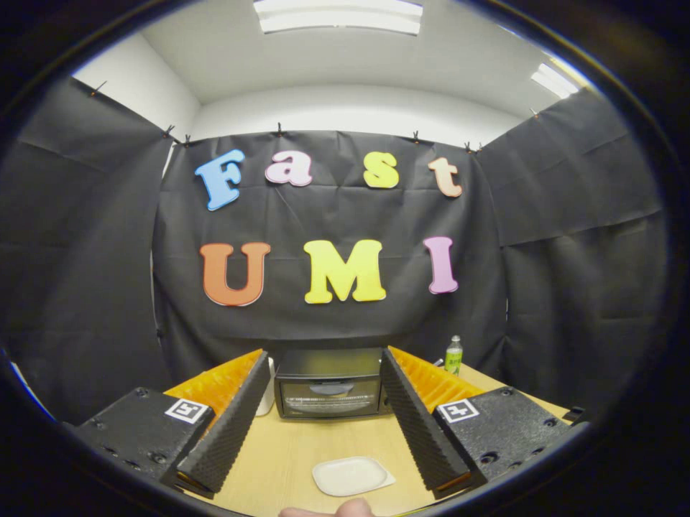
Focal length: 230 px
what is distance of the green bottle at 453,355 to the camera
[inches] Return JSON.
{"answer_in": 27}
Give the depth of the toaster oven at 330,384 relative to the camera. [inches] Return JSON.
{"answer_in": 19}
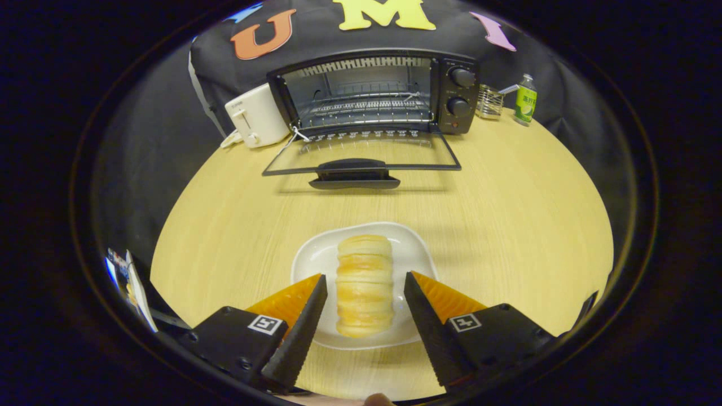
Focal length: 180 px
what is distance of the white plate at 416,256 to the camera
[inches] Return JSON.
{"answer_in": 7}
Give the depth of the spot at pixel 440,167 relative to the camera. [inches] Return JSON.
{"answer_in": 7}
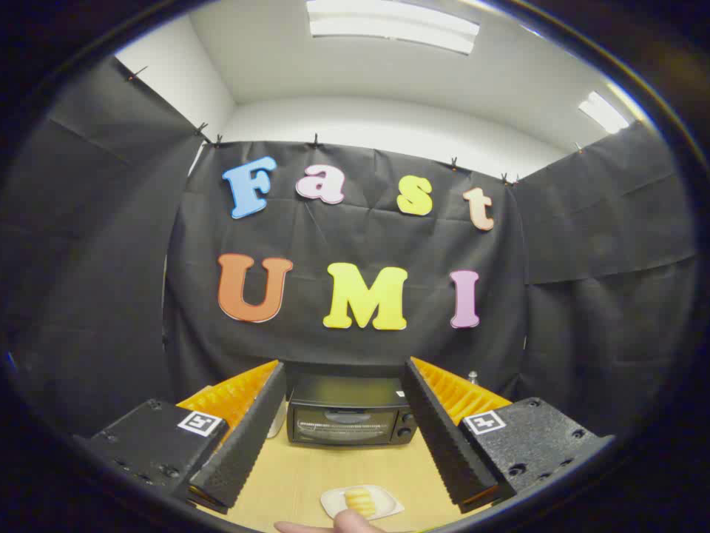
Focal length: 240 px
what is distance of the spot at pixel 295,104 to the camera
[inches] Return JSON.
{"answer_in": 55}
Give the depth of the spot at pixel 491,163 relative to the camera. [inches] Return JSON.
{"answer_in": 56}
